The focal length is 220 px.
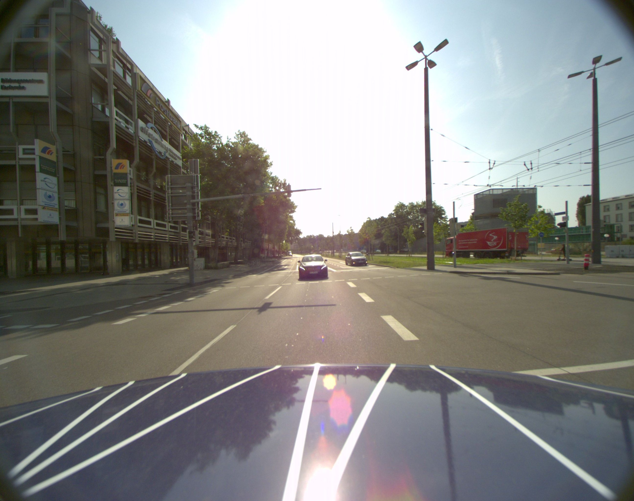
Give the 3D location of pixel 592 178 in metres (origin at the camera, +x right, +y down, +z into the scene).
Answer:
(20.06, -5.41, 16.26)

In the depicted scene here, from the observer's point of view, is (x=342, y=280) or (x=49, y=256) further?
(x=49, y=256)

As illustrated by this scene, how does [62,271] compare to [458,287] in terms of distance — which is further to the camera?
[62,271]

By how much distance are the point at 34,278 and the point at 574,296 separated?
33083mm

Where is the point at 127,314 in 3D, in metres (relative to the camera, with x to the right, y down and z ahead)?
(-6.13, 1.99, 7.15)

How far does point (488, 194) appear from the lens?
150 ft

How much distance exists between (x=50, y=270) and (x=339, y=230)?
42629 mm

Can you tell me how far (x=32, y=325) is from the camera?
6372mm

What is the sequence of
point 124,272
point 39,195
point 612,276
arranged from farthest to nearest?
point 124,272 → point 39,195 → point 612,276

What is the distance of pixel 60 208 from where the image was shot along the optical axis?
48.8 feet

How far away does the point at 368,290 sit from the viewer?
9340 mm

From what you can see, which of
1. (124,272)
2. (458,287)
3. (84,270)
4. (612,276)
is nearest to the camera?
(458,287)

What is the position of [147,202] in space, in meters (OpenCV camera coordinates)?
(-17.39, -5.17, 22.66)

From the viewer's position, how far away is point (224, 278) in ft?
56.5

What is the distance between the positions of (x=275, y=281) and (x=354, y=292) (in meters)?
6.32

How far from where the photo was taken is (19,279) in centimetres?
1791

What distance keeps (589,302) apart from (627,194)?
421 feet

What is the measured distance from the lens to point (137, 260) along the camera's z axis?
25.4m

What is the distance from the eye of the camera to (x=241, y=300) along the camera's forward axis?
8540mm

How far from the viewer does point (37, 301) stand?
9663mm

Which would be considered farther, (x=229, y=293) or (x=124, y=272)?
(x=124, y=272)

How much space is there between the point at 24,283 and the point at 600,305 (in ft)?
99.1

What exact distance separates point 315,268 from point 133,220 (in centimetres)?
1727
